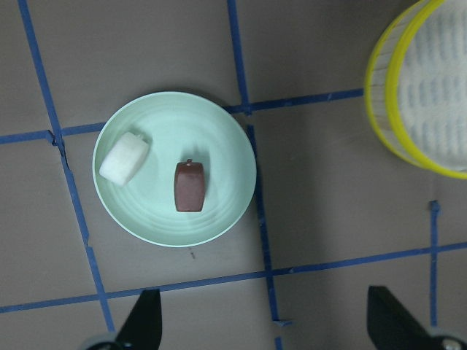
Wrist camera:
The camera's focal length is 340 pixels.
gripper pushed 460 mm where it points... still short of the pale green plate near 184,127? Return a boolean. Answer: False
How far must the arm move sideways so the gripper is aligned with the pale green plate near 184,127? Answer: 3.1 in left
